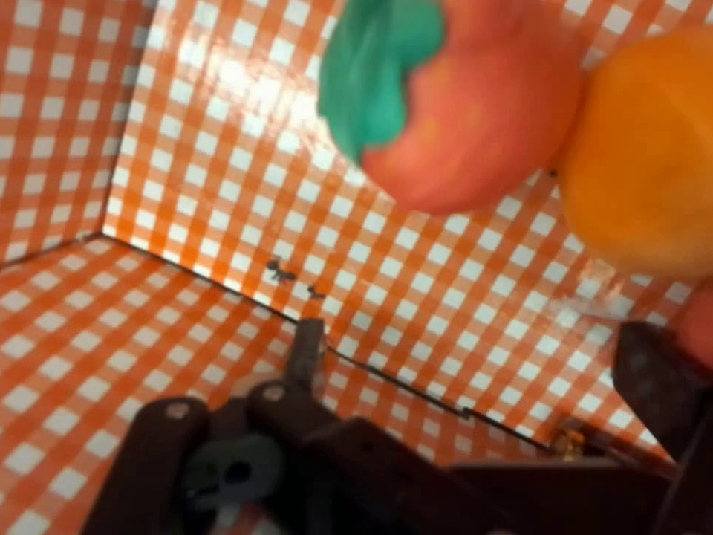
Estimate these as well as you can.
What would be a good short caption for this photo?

Toy fruit on orange gingham

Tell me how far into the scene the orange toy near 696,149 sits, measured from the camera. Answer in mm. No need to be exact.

The camera is 119 mm from the orange toy near 696,149.

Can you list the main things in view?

Red fruit-like toy with green top, round orange object, dark gripper, checked surfaces

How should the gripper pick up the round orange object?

Open the jaws wide and close them gently around its sides so it doesn't roll away.

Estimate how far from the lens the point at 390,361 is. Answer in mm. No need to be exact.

Around 196 mm.

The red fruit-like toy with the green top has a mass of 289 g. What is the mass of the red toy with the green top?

289 g

